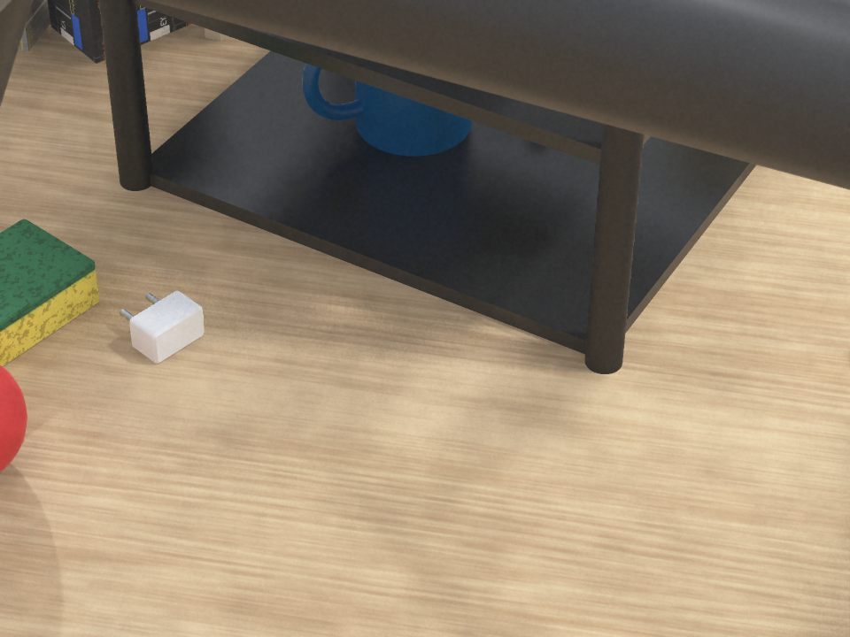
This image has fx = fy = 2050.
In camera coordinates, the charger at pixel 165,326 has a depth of 1127 mm.
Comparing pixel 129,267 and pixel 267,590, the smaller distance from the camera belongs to pixel 267,590.
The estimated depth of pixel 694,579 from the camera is 1020 mm.
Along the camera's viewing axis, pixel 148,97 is 1328 mm out.
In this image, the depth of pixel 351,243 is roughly 1201 mm.
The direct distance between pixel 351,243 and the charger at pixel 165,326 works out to 133 mm.
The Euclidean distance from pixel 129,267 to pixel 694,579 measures 390 mm.
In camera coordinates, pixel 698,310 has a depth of 1174 mm.
